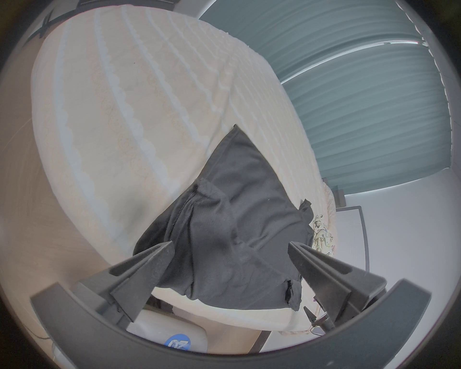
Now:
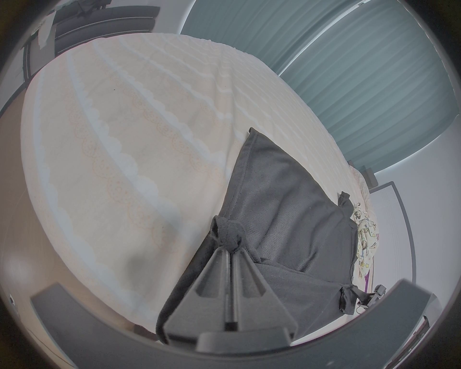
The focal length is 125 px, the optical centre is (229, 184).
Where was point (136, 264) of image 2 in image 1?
[127, 201]
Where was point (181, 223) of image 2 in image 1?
[167, 179]
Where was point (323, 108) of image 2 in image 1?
[313, 124]
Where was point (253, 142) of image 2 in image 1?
[233, 136]
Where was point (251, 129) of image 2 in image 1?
[235, 125]
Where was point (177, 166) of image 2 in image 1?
[172, 139]
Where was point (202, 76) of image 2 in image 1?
[208, 69]
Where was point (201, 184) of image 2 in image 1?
[187, 156]
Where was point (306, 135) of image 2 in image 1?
[285, 143]
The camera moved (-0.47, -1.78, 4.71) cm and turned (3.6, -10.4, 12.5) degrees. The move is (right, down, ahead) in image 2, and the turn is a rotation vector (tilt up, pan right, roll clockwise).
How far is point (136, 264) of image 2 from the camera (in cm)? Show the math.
In image 1: (127, 201)
Lens distortion: too large to triangulate
Estimated depth ~ 7.2 cm
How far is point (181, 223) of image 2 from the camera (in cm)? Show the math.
In image 1: (167, 179)
Lens distortion: small
With the camera's turn undone = (167, 179) rotated by (-3.6, 10.4, -12.5) degrees = (194, 197)
Disparity in y = 197 - 223 = -26 px
Pixels from centre = 197 - 184 = 13 px
Depth = (focal length * move down - pixels from centre * move ahead) / disparity = (125 * (-1.78) - 13 * 4.71) / (-26) = (-222.5 - 61.23) / (-26) = -283.73 / (-26) = 10.9 cm
